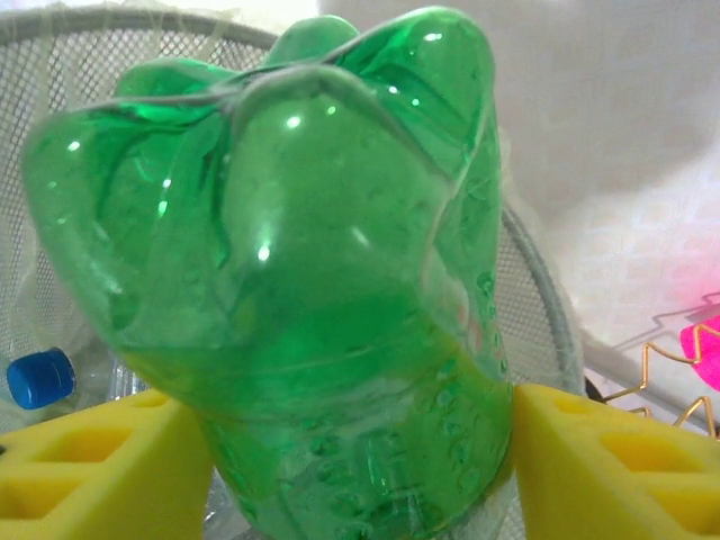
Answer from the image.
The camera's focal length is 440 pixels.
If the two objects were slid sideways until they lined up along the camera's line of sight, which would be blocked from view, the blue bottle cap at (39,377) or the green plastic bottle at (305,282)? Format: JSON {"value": "the blue bottle cap"}
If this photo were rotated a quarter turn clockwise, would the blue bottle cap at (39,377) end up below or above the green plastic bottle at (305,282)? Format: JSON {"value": "above"}
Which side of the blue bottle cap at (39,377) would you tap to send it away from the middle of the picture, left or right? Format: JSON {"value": "right"}
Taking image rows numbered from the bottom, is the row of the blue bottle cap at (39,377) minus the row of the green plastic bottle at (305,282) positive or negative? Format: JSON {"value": "negative"}
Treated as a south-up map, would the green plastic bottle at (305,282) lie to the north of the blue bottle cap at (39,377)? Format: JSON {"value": "no"}
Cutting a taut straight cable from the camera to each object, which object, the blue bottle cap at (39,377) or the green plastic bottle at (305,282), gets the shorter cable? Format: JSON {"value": "the green plastic bottle"}
